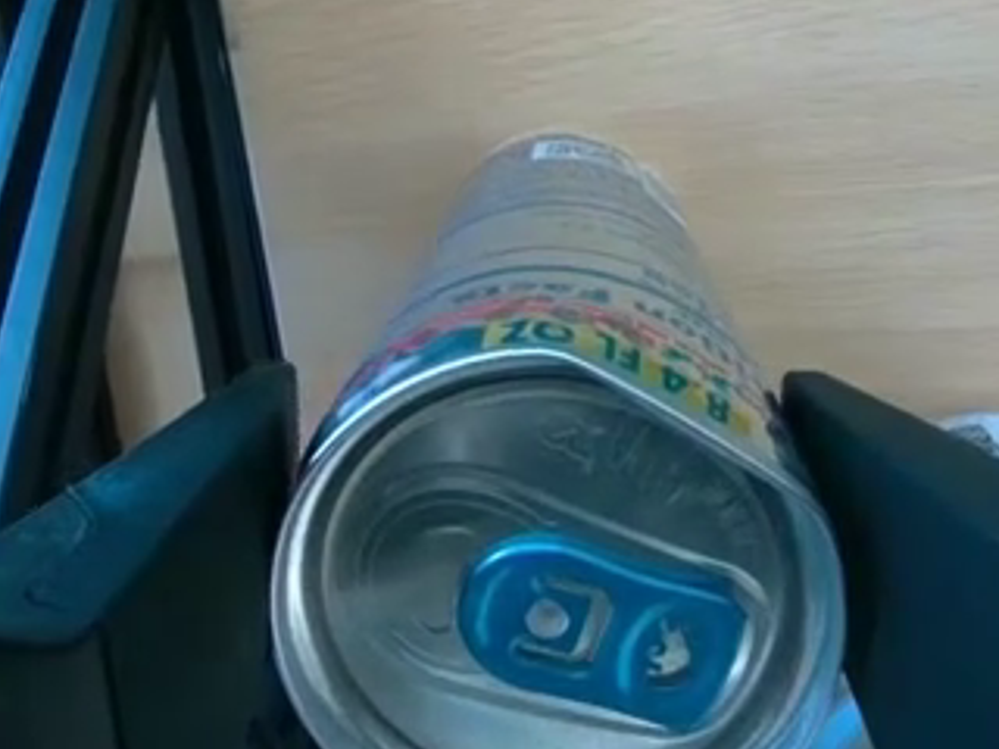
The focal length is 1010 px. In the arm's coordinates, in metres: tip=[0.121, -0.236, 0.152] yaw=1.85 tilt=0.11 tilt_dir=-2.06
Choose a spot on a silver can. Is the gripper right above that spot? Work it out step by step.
Silver can: pixel (560, 553)
Where the gripper would land: (539, 409)
Error right in the picture ≈ 0.002 m
Error up in the picture ≈ -0.002 m
Picture right, in the arm's axes = (cos(yaw), sin(yaw)) = (cos(1.85), sin(1.85)) = (-0.276, 0.961)
Picture up, in the arm's axes = (-sin(yaw), cos(yaw)) = (-0.961, -0.276)
Move = error right · picture right + error up · picture up = 0.002 · (-0.276, 0.961) + (-0.002) · (-0.961, -0.276) = (0.001, 0.002) m
Goal = tip + move = (0.121, -0.236) + (0.001, 0.002) = (0.122, -0.234) m
Distance to move = √(0.001² + 0.002²) = 0.002 m
Lined up (within 0.02 m)? 0.002 < 0.02, so yes
